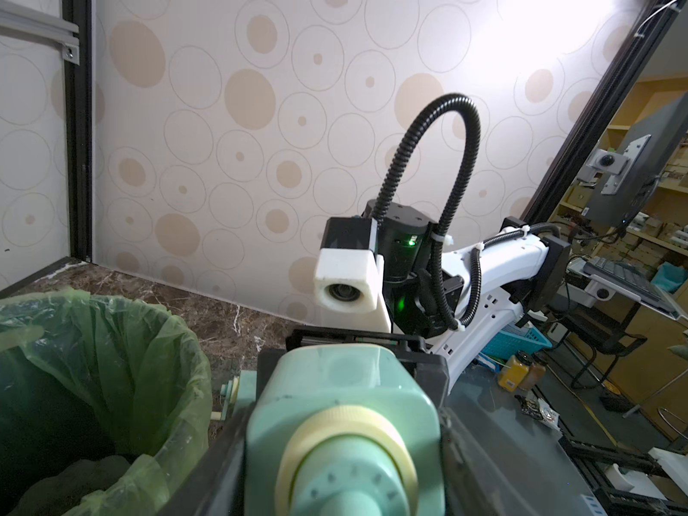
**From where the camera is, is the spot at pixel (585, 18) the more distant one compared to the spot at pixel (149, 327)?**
Yes

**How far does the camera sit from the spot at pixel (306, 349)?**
4.4 inches

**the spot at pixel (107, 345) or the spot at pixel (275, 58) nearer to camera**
The spot at pixel (107, 345)

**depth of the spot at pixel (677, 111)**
19.4 inches

